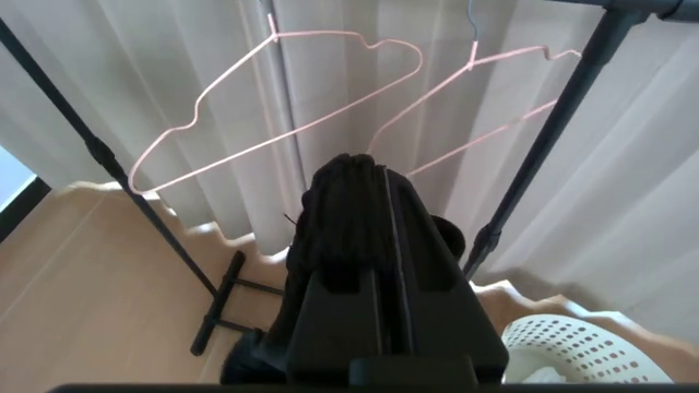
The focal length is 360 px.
Q: Compare the depth of the spot at [122, 237] and the spot at [140, 92]; which is closer to the camera?
A: The spot at [140, 92]
Q: Compare the depth of the spot at [265, 175] and the spot at [628, 78]; which is closer to the camera?
A: The spot at [628, 78]
Q: Compare the depth of the spot at [89, 103] and the spot at [37, 255]; which is closer to the camera?
A: The spot at [89, 103]
Q: Camera distance of the spot at [301, 122]?
A: About 81.4 cm
Q: Any idea how far the spot at [265, 175] is from the spot at [37, 255]?
A: About 118.0 cm
